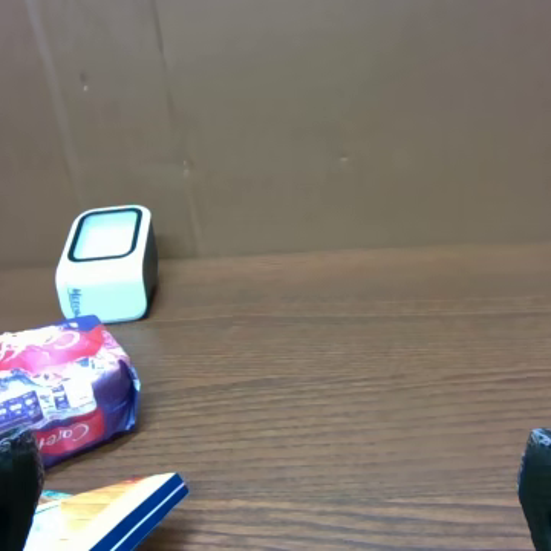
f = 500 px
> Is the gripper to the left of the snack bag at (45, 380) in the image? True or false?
False.
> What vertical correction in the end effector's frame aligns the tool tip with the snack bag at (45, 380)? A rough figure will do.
Down by 0.13m.
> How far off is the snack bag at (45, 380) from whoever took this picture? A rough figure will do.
About 0.32m.
